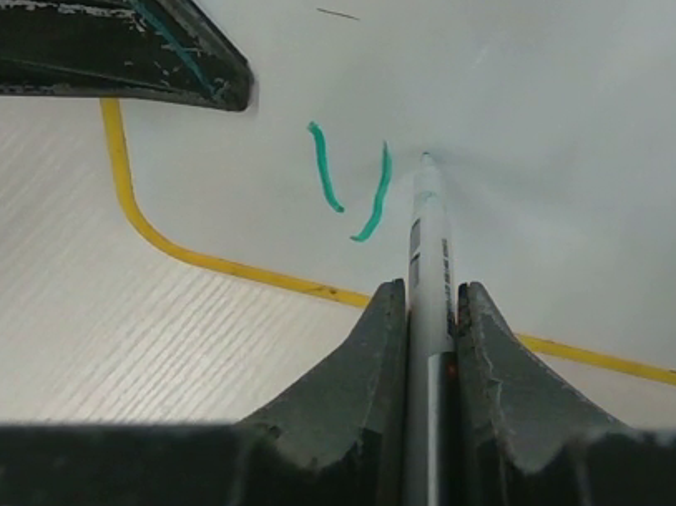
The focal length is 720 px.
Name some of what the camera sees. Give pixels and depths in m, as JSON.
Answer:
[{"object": "slim grey marker", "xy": [422, 238], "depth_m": 0.161}]

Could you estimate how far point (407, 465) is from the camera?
98 mm

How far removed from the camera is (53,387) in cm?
27.9

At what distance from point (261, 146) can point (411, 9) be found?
68mm

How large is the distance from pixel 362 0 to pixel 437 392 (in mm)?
111

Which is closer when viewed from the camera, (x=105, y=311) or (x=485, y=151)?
(x=485, y=151)

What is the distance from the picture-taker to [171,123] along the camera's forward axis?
22.7 centimetres

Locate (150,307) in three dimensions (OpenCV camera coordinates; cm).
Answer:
(-6.8, 2.0, 28.0)

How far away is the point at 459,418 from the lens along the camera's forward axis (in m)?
0.104

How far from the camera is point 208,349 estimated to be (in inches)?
10.87

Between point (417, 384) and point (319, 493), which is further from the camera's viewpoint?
point (417, 384)

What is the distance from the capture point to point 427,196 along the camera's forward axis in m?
0.181

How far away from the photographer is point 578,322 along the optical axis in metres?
0.232

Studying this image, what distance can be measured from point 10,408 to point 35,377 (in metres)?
0.013

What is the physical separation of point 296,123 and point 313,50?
0.025 metres

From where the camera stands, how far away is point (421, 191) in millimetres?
186

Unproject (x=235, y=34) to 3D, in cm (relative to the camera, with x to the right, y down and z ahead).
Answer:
(-2.7, -6.0, 19.8)

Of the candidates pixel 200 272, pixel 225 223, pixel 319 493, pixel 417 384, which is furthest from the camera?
pixel 200 272
